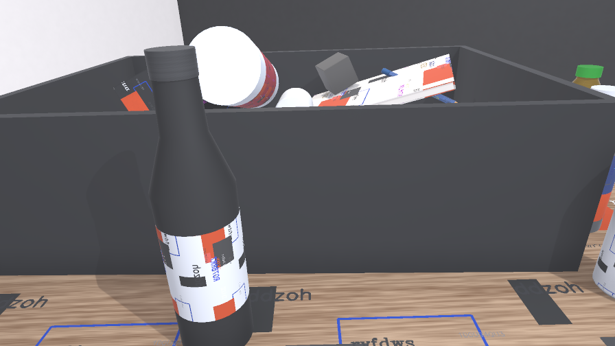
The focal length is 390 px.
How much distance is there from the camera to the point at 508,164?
1.121 ft

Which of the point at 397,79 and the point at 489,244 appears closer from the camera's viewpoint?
the point at 489,244

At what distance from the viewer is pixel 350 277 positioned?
1.278 feet

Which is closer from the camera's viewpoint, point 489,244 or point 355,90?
point 489,244

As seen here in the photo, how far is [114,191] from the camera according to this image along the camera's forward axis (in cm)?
36.5

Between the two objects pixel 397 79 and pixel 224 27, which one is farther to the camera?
pixel 397 79

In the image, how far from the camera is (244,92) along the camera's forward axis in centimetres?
38.8

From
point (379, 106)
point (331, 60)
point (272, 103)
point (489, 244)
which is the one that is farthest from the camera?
point (272, 103)

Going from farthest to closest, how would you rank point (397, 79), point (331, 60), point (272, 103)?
1. point (272, 103)
2. point (331, 60)
3. point (397, 79)

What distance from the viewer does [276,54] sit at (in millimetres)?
685

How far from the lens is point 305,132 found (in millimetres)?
335

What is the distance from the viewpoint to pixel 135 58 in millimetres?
695

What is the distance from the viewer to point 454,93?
2.306ft

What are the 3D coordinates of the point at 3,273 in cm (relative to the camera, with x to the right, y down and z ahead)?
(-32.0, 10.6, 41.0)

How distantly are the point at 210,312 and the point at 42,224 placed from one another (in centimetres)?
21.8

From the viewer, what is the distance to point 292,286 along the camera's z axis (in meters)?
0.380

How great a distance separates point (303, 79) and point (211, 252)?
49.2 cm

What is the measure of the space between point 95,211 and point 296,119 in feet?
0.710

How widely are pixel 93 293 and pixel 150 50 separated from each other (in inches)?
10.58

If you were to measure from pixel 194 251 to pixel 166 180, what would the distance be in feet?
0.171

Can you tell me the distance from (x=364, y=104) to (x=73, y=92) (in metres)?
0.395

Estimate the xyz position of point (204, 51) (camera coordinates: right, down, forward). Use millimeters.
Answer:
(-101, -119, 383)

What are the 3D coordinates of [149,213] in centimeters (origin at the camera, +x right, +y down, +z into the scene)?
(-15.2, 3.8, 37.4)
